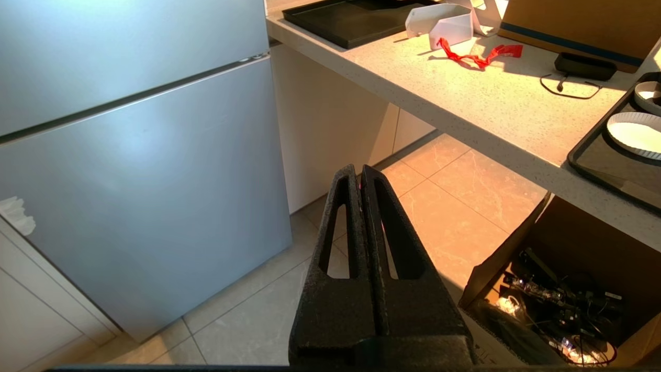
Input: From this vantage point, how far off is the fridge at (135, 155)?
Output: From where the picture was taken, the fridge at (135, 155) is about 72.4 cm away.
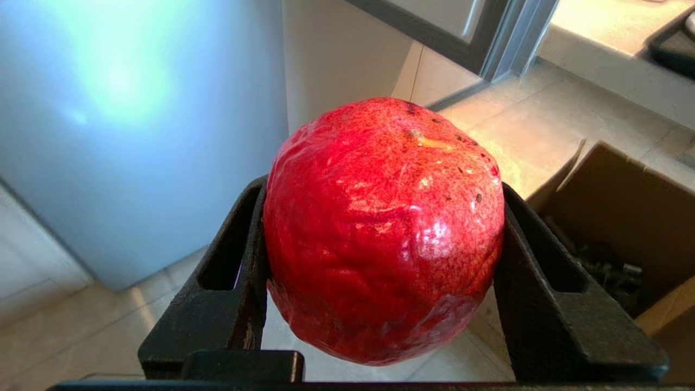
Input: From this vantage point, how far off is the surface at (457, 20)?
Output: From where the picture was taken, the surface at (457, 20) is about 37.4 cm away.
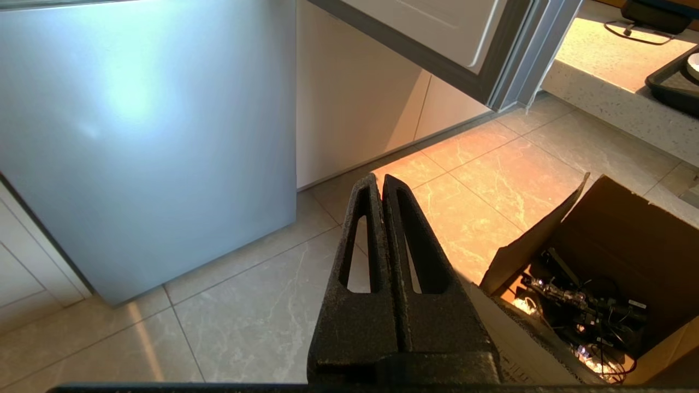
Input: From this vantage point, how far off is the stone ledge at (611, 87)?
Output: From where the picture was taken, the stone ledge at (611, 87) is about 38.2 cm away.
